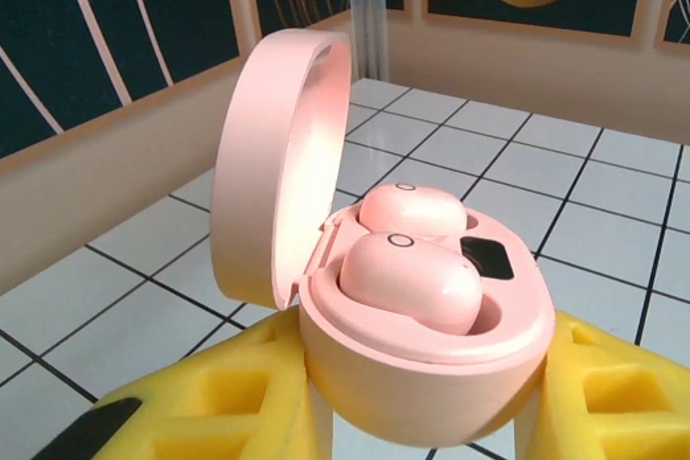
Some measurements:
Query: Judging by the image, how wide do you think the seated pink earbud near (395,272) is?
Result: 1.1 cm.
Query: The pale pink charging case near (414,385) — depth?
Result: 6.5 cm.
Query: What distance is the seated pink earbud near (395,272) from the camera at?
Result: 7.2 cm.
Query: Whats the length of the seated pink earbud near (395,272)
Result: 2.0 cm.
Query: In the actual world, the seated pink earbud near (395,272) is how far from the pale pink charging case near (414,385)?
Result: 1.5 cm.
